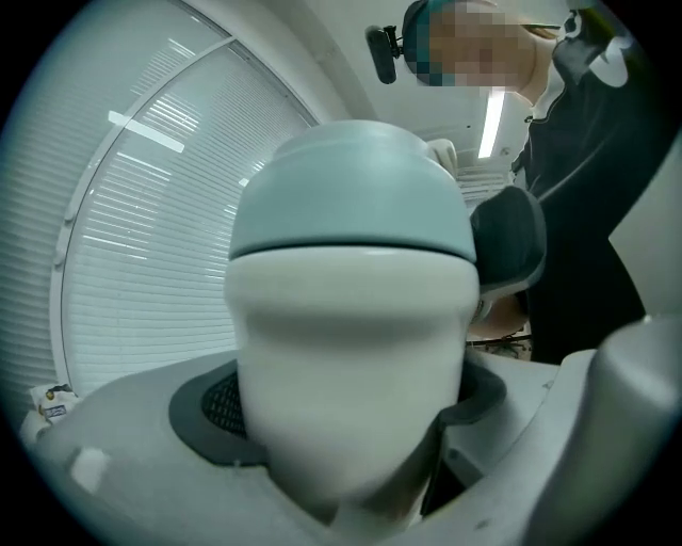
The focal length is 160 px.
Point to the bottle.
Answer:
(351, 352)

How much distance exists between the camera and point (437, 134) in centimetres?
174.2

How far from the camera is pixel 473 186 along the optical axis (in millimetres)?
2100
